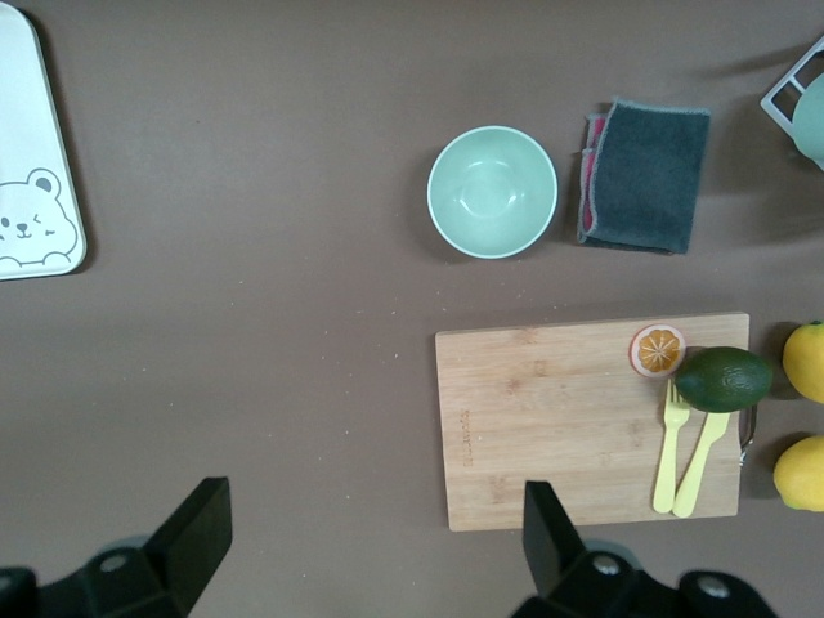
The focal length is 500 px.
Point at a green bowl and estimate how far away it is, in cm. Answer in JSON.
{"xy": [493, 183], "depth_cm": 49.3}
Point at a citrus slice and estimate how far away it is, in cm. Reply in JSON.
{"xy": [659, 346], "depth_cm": 51.6}
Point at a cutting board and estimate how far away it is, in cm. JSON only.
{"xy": [550, 404], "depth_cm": 53.8}
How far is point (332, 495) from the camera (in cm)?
58.7
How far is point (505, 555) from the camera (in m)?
0.594
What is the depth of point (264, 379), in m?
0.560
